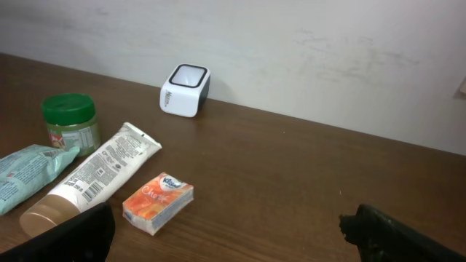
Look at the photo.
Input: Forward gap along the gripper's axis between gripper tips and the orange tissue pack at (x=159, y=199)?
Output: 15.2 cm
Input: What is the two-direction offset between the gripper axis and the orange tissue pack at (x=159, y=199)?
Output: Left by 8.8 cm, down by 12.4 cm
